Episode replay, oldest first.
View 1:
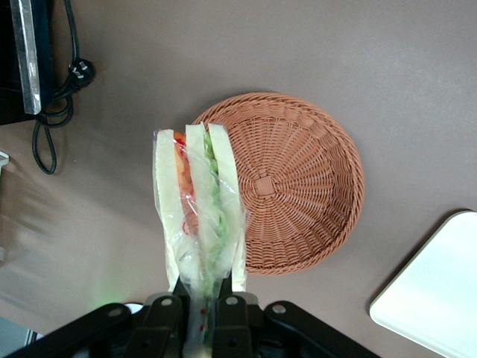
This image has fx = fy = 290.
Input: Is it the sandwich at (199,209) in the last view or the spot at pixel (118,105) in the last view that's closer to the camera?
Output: The sandwich at (199,209) in the last view.
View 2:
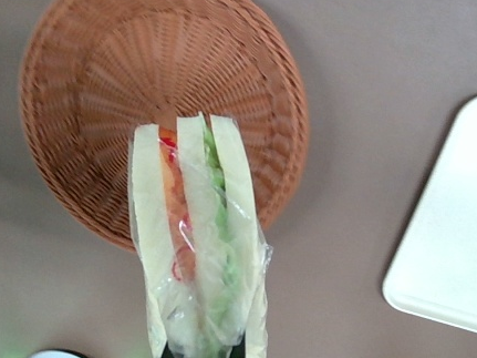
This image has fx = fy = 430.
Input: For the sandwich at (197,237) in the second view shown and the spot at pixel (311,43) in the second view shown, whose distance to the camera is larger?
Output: The spot at pixel (311,43) in the second view shown.
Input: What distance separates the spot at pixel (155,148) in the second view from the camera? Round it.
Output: 7 inches.
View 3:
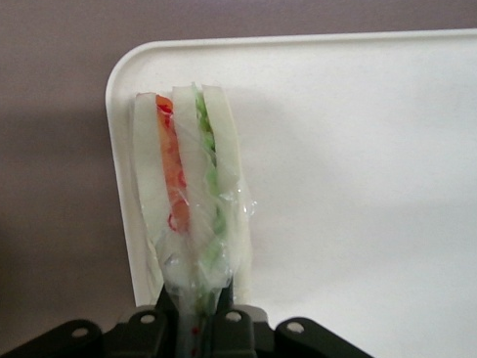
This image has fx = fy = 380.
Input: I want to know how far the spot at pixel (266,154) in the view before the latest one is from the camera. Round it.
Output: 18 inches.
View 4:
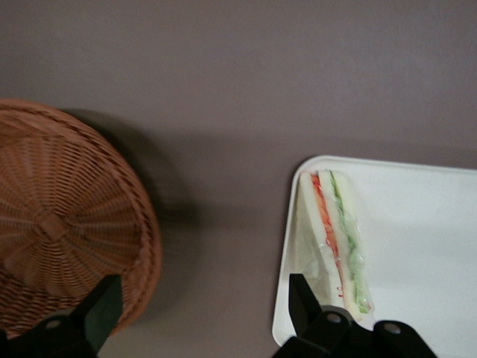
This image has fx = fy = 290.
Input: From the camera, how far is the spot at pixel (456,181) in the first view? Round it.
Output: 17 inches.
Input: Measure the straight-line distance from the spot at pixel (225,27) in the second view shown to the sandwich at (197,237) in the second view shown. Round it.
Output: 13 inches.
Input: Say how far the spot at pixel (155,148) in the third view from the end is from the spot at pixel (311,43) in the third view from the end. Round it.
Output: 12 inches.
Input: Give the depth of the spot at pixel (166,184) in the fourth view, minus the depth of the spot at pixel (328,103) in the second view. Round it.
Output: -4 inches.
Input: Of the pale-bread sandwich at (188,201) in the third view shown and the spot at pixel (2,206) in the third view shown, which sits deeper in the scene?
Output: The spot at pixel (2,206) in the third view shown.
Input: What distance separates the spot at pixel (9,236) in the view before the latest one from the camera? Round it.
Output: 10 inches.
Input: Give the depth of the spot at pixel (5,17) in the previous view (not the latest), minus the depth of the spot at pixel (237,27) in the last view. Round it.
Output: -3 inches.
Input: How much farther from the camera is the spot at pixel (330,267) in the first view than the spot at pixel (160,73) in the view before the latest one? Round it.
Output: 12 inches.
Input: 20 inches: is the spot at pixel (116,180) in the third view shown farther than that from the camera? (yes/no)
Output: No.
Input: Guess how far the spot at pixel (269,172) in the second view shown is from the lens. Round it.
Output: 18 inches.
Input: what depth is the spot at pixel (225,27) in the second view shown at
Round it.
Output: 17 inches.
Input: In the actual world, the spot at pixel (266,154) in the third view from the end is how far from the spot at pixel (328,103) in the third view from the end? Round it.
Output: 3 inches.
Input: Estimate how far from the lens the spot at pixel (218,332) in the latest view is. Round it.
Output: 16 inches.
